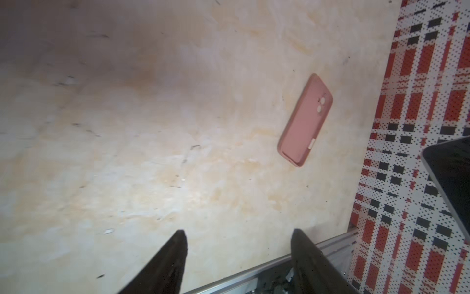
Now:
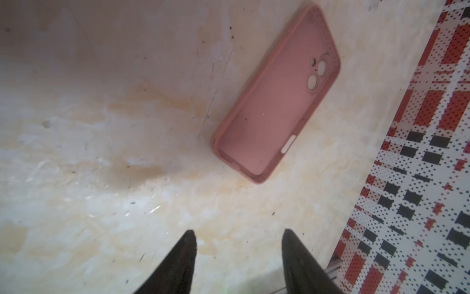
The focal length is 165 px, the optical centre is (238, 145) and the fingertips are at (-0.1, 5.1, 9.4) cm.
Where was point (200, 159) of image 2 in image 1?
[273, 157]
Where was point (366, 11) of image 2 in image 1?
[342, 66]
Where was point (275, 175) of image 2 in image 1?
[306, 162]
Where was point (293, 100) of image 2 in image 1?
[311, 120]
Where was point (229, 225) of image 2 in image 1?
[286, 192]
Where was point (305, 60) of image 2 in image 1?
[314, 100]
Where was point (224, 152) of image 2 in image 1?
[283, 151]
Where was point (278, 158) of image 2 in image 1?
[307, 152]
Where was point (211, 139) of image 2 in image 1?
[277, 146]
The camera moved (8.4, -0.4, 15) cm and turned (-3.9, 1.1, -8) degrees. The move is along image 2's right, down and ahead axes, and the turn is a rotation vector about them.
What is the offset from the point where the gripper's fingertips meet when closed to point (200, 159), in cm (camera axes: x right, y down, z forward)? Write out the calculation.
In image 1: (273, 157)
Lens distortion: small
Corrected for the turn = (273, 157) rotated by (3.9, -1.1, 8) degrees = (268, 150)
Shift in x = 268 - 200 = 68 px
Pixels from centre = 268 - 238 = 30 px
Depth = (focal length * move right - pixels from centre * move ahead) / shift = (165 * 8.4 - 30 * 15) / 68 = (1386 - 450) / 68 = 936 / 68 = 13.8 cm
Right of the camera = (x - centre x) * depth / focal length = (200 - 238) * 13.8 / 165 = -3.2 cm
Down from the camera = (y - centre y) * depth / focal length = (159 - 145) * 13.8 / 165 = 1.2 cm
Offset = (right, down, depth) - fingertips = (-3.2, 1.2, 13.8) - (-0.1, 5.1, 9.4) = (-3.1, -3.9, 4.4) cm
Would closing now pinch that exact spot? no
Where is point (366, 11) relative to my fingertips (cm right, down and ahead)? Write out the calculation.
In image 1: (342, 66)
Lens distortion: small
Corrected for the turn = (342, 66) rotated by (3.9, -1.1, 8) degrees = (352, 68)
Shift in y = 68 - 11 = 57 px
Pixels from centre = 68 - 145 = -77 px
Depth = (focal length * move down - pixels from centre * move ahead) / shift = (165 * (-0.4) - (-77) * 15) / 57 = (-66 - (-1155)) / 57 = 1089 / 57 = 19.1 cm
Right of the camera ~ 14.9 cm
Down from the camera ~ -14.5 cm
Offset = (right, down, depth) - fingertips = (14.9, -14.5, 19.1) - (-0.1, 5.1, 9.4) = (15.0, -19.6, 9.7) cm
Would closing now pinch that exact spot? no
